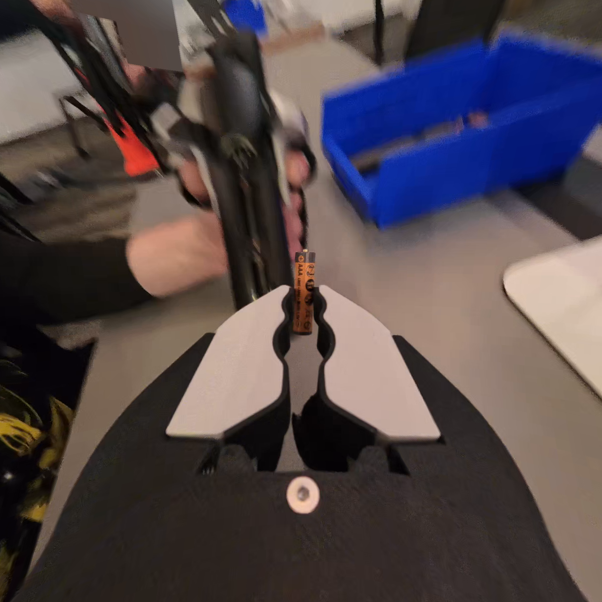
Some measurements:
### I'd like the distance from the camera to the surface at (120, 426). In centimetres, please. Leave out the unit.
6.4

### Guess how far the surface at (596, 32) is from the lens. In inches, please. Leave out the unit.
90.5

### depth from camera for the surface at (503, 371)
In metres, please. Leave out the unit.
0.229

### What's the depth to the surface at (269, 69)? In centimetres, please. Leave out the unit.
122.4

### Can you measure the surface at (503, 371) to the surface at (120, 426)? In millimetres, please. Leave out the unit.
275

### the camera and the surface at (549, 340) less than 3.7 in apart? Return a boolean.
False

